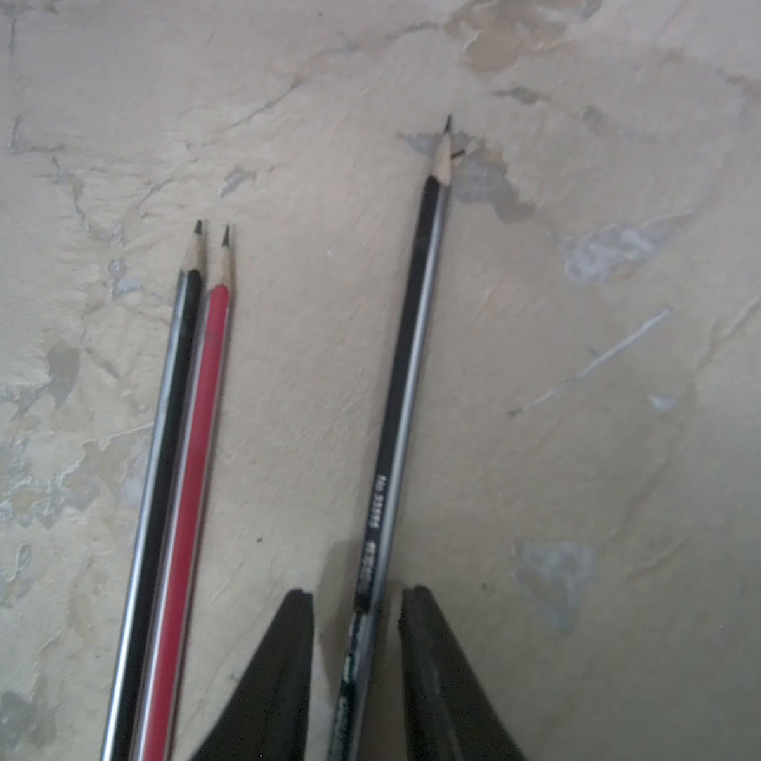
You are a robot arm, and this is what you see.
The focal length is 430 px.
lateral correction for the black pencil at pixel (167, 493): left
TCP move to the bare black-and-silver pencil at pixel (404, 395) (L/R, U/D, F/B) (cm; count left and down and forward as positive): -1.1, -3.6, +3.1
